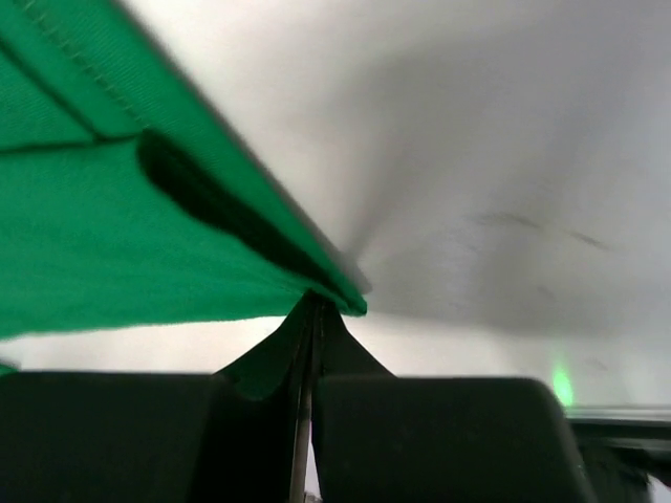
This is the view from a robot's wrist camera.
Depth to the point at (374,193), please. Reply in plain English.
I'd estimate 10.3 centimetres.
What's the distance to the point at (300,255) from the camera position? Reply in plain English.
About 12.7 centimetres from the camera.
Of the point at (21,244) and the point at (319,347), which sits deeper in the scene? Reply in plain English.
The more distant is the point at (21,244).
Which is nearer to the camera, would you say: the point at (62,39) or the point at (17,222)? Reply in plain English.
Looks like the point at (62,39).
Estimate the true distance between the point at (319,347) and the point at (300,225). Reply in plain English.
I'd say 3.9 centimetres.
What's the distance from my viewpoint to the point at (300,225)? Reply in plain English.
Close to 11.8 centimetres.
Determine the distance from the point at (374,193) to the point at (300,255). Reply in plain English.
Somewhere around 3.5 centimetres.
